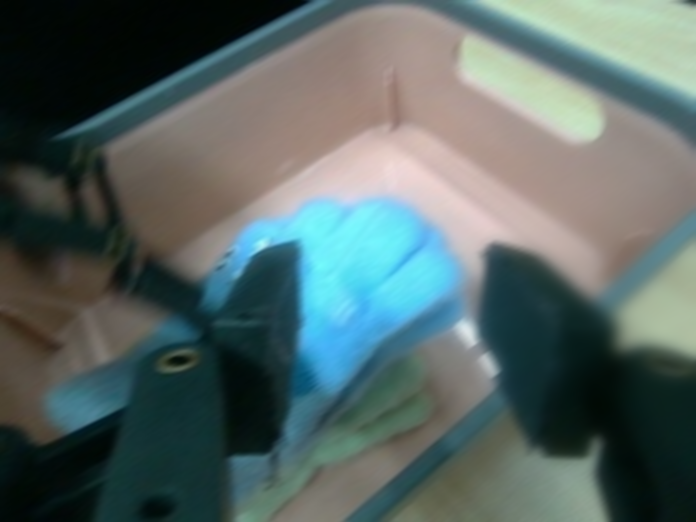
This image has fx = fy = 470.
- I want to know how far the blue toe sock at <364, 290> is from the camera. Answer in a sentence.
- Measured from the camera, the blue toe sock at <364, 290> is 0.155 metres away.
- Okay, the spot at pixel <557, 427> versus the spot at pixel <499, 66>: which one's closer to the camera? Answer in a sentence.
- Between the spot at pixel <557, 427> and the spot at pixel <499, 66>, the one that comes first in depth is the spot at pixel <557, 427>.
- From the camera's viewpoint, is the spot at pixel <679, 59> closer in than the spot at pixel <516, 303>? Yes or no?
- No
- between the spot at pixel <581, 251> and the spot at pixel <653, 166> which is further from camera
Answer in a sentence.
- As for the spot at pixel <581, 251> and the spot at pixel <653, 166>, the farther away is the spot at pixel <581, 251>.
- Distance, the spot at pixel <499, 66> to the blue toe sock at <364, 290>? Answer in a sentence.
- The real-world distance between the spot at pixel <499, 66> and the blue toe sock at <364, 290> is approximately 0.244 metres.
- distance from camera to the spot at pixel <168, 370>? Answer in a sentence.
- The camera depth at the spot at pixel <168, 370> is 0.066 metres.
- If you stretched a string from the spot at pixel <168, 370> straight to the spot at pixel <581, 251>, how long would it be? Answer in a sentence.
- The spot at pixel <168, 370> and the spot at pixel <581, 251> are 0.217 metres apart.
